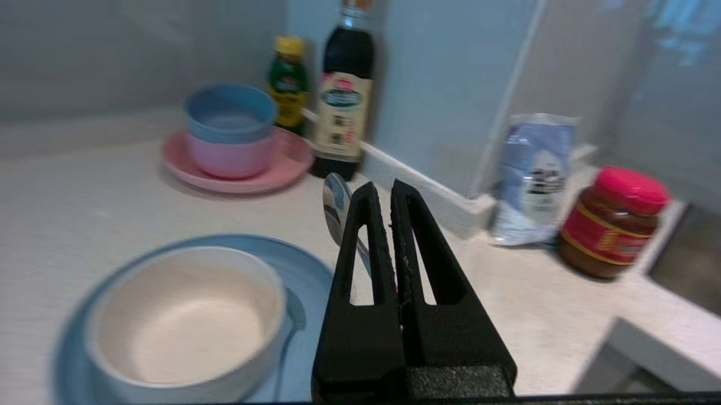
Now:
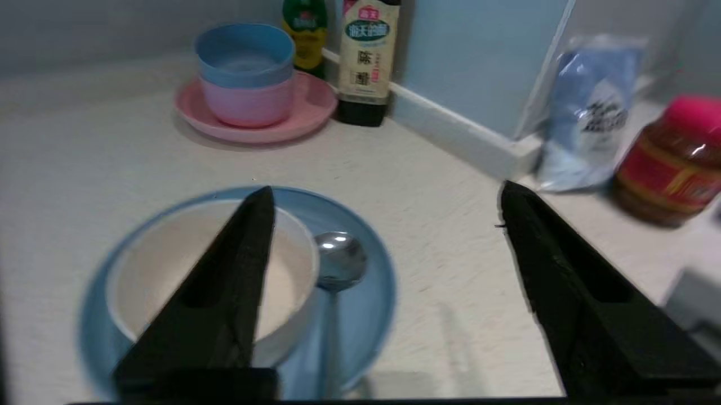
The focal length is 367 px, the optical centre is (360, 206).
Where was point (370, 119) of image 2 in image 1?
[342, 174]
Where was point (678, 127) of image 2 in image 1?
[603, 193]
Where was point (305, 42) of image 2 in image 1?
[286, 103]
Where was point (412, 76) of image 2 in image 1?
[381, 138]
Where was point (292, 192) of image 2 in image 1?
[265, 241]
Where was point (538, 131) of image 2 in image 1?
[491, 192]
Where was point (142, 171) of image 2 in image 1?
[124, 217]
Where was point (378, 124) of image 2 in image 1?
[349, 178]
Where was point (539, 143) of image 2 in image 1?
[493, 202]
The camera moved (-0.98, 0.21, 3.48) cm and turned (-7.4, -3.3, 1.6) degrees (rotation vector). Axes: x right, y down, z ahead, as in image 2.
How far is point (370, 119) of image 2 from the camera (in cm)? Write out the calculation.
In image 1: (342, 174)
Lens distortion: small
With the camera's turn undone = (342, 174) rotated by (7.4, 3.3, -1.6) degrees = (361, 126)
Parallax in x = 361 − 370 = -9 px, too small to triangulate
Estimated depth ≈ 47.4 cm
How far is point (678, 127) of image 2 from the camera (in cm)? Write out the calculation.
In image 1: (603, 193)
Lens distortion: small
With the camera's turn undone = (603, 193) rotated by (7.4, 3.3, -1.6) degrees = (637, 136)
Parallax in x = 637 − 678 = -41 px
Pixels from centre = 637 − 360 = 277 px
Depth = (focal length × move right − pixels from centre × move ahead) ÷ parallax = (367 × (-0.98) − 277 × 3.48) ÷ (-41) = (-359.66 − 963.96) ÷ (-41) = -1323.62 ÷ (-41) = 32.3 cm
